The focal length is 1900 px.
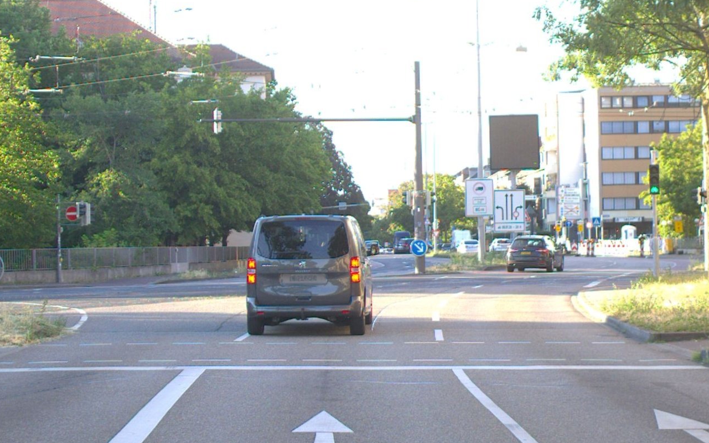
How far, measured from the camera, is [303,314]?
28.7 m

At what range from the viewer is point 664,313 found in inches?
1285

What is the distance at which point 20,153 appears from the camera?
7255 cm

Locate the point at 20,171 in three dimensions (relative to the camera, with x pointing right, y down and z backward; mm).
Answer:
(-12927, -1907, -73443)

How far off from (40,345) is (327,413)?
1163cm

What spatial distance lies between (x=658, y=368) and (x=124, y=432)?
9.32m

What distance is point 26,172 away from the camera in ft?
246

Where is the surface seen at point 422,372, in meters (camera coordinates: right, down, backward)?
(0.78, 1.72, -21.78)

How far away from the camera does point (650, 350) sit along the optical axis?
26695mm

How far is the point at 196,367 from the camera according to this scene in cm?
2244

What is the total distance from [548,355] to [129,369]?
20.0 feet

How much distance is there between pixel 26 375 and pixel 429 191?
5069 centimetres

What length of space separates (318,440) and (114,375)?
23.5 ft

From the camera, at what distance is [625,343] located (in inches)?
1103

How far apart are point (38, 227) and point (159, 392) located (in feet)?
185

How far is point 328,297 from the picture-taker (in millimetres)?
28737

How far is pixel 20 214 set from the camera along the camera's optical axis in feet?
240

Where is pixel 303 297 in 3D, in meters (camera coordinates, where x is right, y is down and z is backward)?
(-0.77, 1.14, -28.81)
